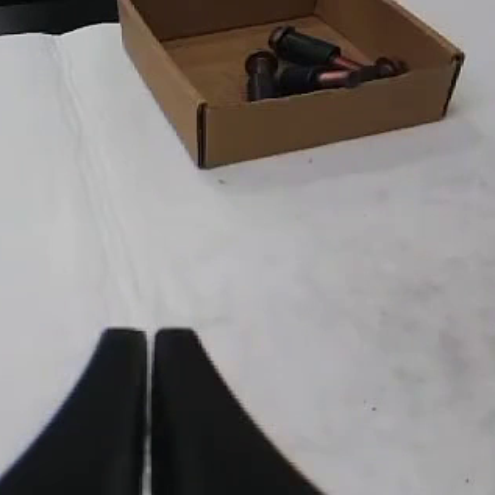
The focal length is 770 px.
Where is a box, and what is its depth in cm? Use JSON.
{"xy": [327, 114], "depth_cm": 40.8}
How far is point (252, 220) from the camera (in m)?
0.373
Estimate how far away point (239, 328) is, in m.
0.317
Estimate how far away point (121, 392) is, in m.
0.094
